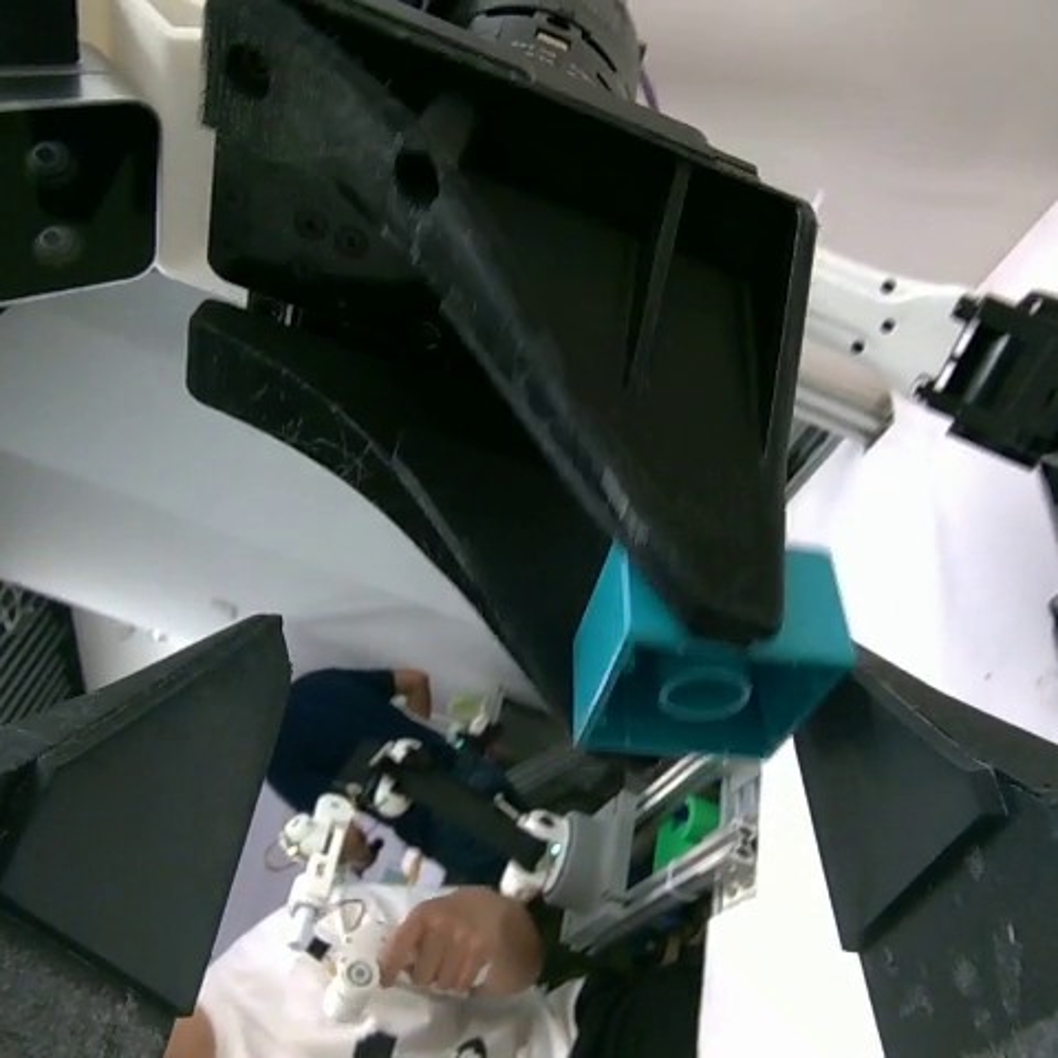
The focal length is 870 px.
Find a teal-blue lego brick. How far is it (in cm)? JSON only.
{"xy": [739, 699], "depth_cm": 11.5}
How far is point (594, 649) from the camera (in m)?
0.121
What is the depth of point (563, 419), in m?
0.111
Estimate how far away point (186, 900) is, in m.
0.110
